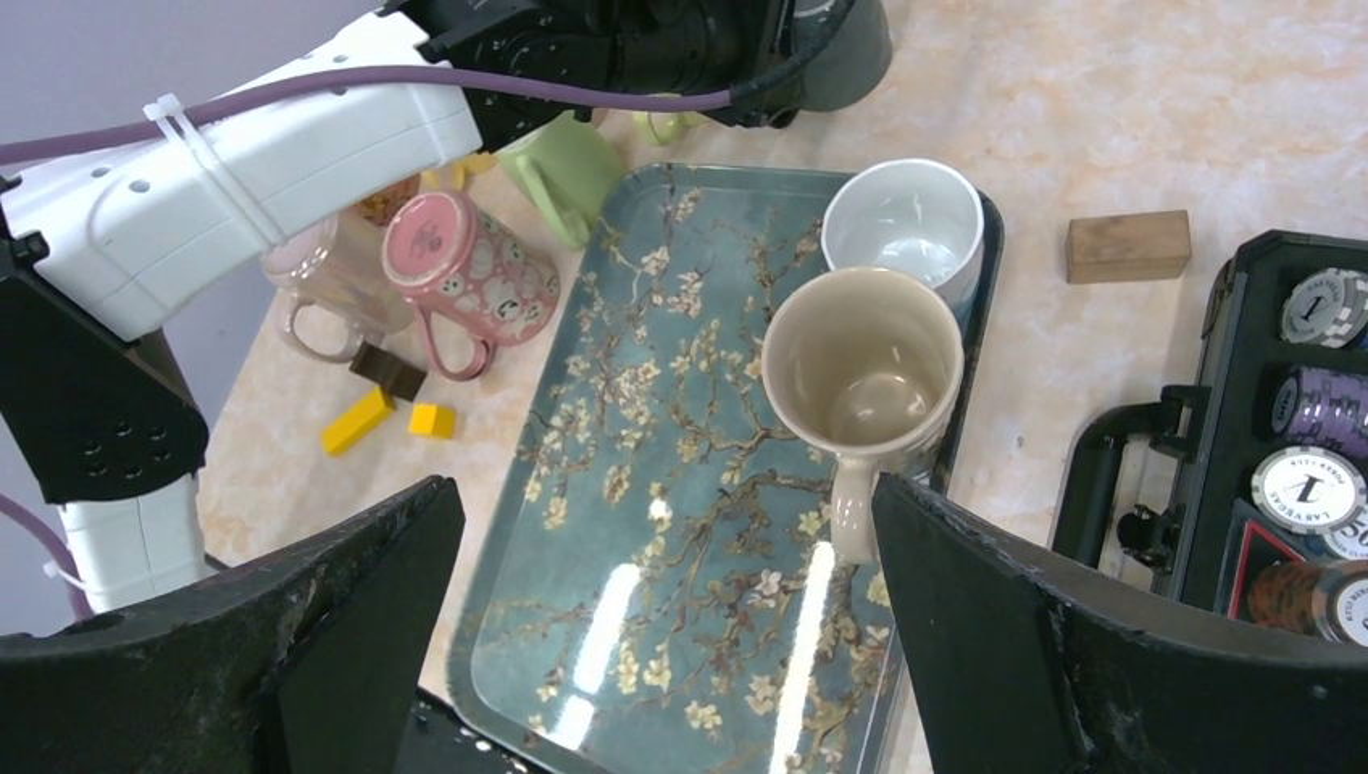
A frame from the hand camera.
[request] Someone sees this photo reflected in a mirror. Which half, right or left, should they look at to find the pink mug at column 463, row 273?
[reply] right
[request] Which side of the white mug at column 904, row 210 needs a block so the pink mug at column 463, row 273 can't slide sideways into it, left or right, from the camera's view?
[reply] left
